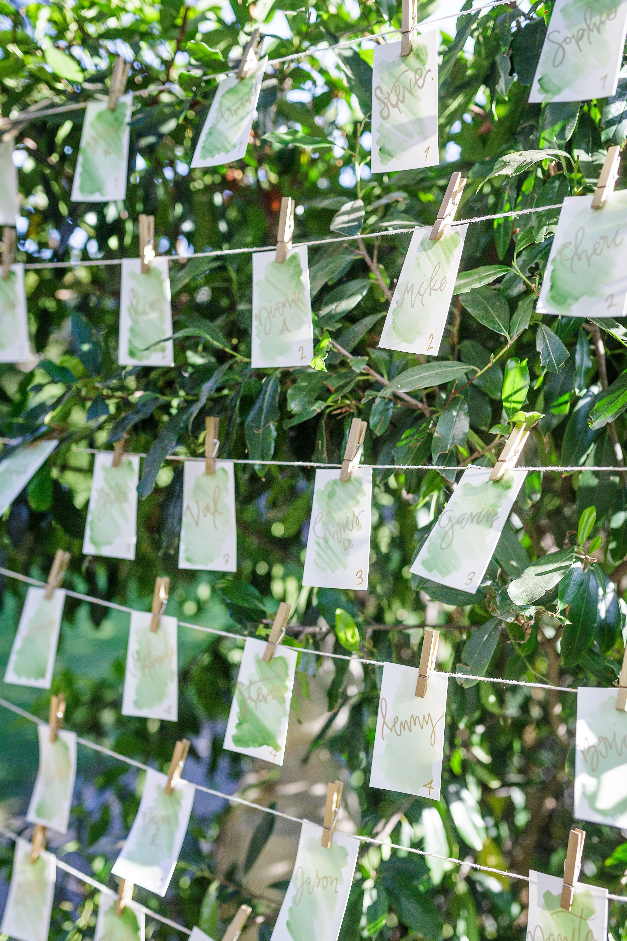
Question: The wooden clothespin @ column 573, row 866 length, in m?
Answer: 0.049 meters

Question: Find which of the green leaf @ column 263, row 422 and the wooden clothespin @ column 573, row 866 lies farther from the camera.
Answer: the green leaf

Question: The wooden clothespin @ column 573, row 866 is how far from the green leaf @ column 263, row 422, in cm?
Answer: 35.4 centimeters

